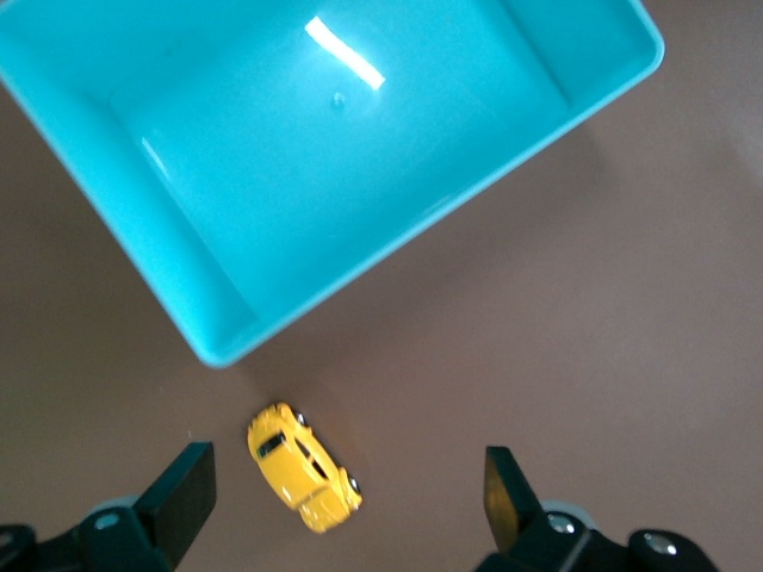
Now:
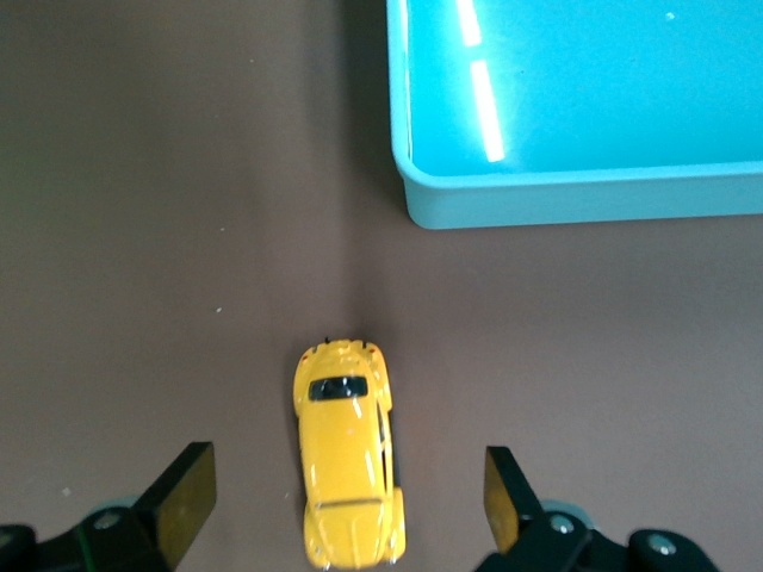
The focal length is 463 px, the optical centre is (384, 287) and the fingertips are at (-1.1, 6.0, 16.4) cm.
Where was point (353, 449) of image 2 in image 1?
[296, 469]
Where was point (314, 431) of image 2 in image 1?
[273, 471]
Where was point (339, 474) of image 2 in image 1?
[297, 485]
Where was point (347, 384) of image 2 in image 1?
[274, 439]
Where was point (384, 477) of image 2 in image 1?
[321, 473]
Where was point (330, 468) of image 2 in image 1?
[291, 484]
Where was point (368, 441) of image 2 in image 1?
[301, 461]
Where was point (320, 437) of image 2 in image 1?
[278, 472]
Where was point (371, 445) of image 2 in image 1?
[303, 463]
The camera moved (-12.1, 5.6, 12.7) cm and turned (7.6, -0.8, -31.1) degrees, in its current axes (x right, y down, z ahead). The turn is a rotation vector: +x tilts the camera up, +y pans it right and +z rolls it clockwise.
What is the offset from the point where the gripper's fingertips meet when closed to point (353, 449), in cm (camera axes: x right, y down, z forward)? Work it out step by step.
In image 1: (296, 469)
Lens distortion: small
Without the rotation = (296, 469) rotated by (-7.6, 0.8, 31.1) degrees = (196, 464)
Disparity in x = 196 - 353 = -157 px
Pixels from centre = 196 - 384 = -188 px
Depth = (focal length * move right - pixels from centre * move ahead) / disparity = (463 * (-12.1) - (-188) * 12.7) / (-157) = (-5602.3 - (-2387.6)) / (-157) = -3214.7 / (-157) = 20.5 cm
Right of the camera = (x - centre x) * depth / focal length = (353 - 384) * 20.5 / 463 = -1.4 cm
Down from the camera = (y - centre y) * depth / focal length = (449 - 287) * 20.5 / 463 = 7.2 cm
From the fingertips = (right, down, depth) - fingertips = (-1.4, 7.2, 20.5) - (-1.1, 6.0, 16.4) = (-0.3, 1.2, 4.1) cm
Between the fingers? no
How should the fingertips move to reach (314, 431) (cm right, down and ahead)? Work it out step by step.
In image 1: (273, 471)
Lens distortion: small
Without the rotation = (273, 471) rotated by (-7.6, 0.8, 31.1) degrees = (174, 454)
Disparity in x = 174 - 314 = -140 px
Pixels from centre = 174 - 384 = -210 px
Depth = (focal length * move right - pixels from centre * move ahead) / disparity = (463 * (-12.1) - (-210) * 12.7) / (-140) = (-5602.3 - (-2667)) / (-140) = -2935.3 / (-140) = 21.0 cm
Right of the camera = (x - centre x) * depth / focal length = (314 - 384) * 21.0 / 463 = -3.2 cm
Down from the camera = (y - centre y) * depth / focal length = (431 - 287) * 21.0 / 463 = 6.5 cm
From the fingertips = (right, down, depth) - fingertips = (-3.2, 6.5, 21.0) - (-1.1, 6.0, 16.4) = (-2.1, 0.5, 4.6) cm
Between the fingers? no
